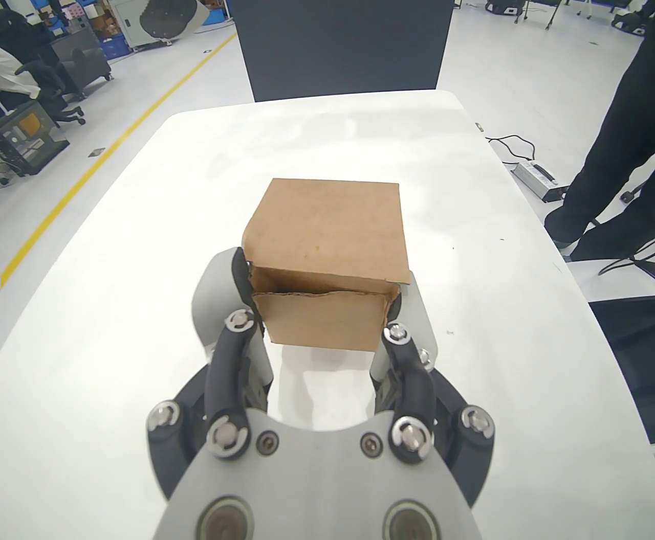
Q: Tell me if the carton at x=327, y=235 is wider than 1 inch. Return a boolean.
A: true
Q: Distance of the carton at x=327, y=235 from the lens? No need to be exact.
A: Looks like 12 centimeters.
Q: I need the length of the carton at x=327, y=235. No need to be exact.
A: Probably 10 centimeters.
